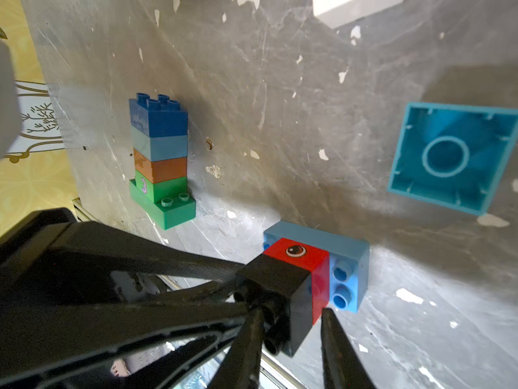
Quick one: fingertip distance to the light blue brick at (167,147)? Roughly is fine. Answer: about 6 in
